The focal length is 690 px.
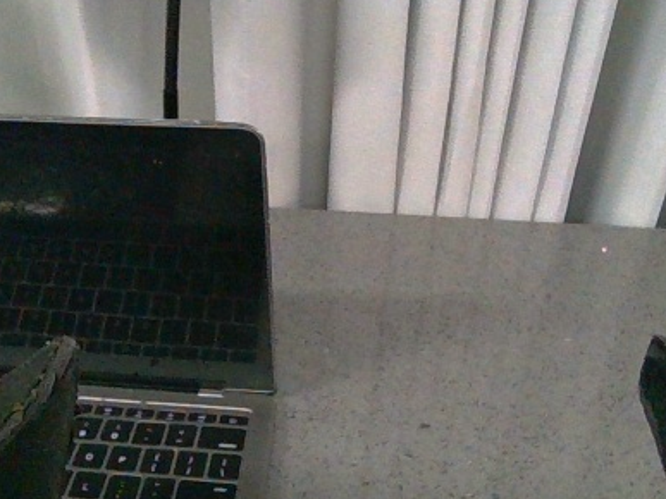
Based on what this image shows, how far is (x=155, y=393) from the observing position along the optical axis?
431 mm

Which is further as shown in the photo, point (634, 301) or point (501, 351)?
point (634, 301)

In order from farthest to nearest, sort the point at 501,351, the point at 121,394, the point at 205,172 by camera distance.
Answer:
the point at 501,351, the point at 121,394, the point at 205,172

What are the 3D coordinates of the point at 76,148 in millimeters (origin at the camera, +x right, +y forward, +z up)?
(-109, 283, 43)

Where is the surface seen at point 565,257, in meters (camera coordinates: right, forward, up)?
(0.194, 0.585, -0.006)

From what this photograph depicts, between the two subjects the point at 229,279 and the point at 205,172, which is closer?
the point at 205,172

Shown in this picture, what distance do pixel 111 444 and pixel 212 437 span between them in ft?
0.19

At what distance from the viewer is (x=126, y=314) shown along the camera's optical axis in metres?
0.37

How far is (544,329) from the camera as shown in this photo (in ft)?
1.67

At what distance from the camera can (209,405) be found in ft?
1.39

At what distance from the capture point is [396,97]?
0.56 metres

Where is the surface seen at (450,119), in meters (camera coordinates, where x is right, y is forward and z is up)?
(0.098, 0.575, 0.109)

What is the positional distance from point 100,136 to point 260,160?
68mm

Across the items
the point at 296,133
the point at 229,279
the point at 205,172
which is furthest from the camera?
the point at 296,133

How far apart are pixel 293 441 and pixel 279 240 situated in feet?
0.70

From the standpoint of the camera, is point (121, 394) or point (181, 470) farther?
point (121, 394)

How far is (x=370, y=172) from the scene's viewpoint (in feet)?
2.00

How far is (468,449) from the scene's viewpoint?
0.42m

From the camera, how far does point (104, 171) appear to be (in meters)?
0.29

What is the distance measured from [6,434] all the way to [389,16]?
486 mm

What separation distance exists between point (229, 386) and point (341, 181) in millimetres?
255

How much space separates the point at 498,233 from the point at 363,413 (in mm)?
245

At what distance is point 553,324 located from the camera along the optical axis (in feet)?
1.69
